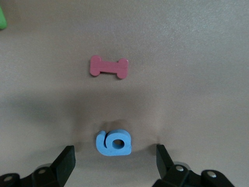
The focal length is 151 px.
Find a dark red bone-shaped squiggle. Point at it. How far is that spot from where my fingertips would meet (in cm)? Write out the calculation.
Where the fingertips would meet: pixel (115, 148), depth ≈ 16.4 cm
Dark red bone-shaped squiggle: pixel (109, 66), depth ≈ 12.8 cm
Ahead = object depth − fingertip depth = 12.8 − 16.4 = -3.6 cm
Right of the fingertips ≈ -0.3 cm
Down from the fingertips ≈ -8.3 cm
Straight-line distance = √(ahead² + right² + down²) = √((-3.6)² + (-0.3)² + (-8.3)²) = 9.1 cm
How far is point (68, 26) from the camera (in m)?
0.13
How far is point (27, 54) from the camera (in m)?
0.14
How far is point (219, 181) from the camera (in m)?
0.09
